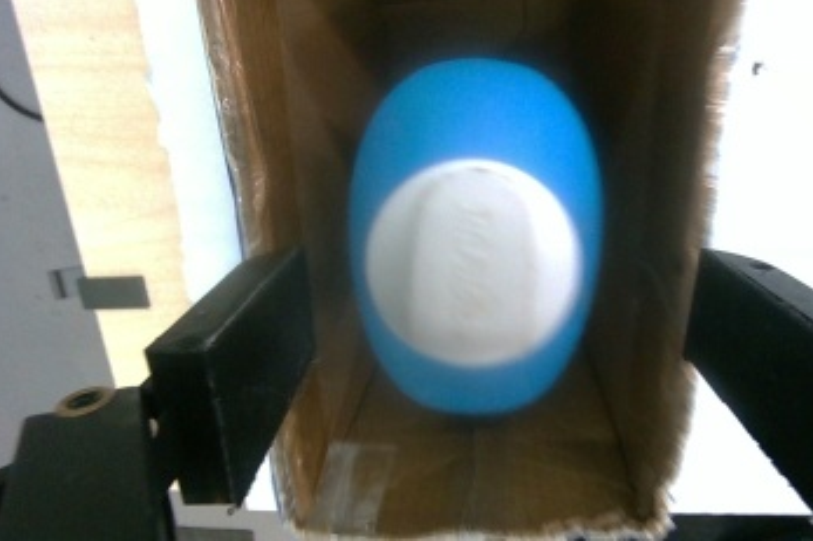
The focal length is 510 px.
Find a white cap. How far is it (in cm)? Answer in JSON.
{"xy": [476, 268], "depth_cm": 10.8}
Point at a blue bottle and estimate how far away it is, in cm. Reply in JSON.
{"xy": [476, 193], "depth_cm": 10.4}
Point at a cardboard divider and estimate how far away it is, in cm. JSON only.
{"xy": [551, 469], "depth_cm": 14.2}
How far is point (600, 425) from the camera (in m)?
0.151
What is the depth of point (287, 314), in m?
0.092
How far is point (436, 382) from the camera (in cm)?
11.9
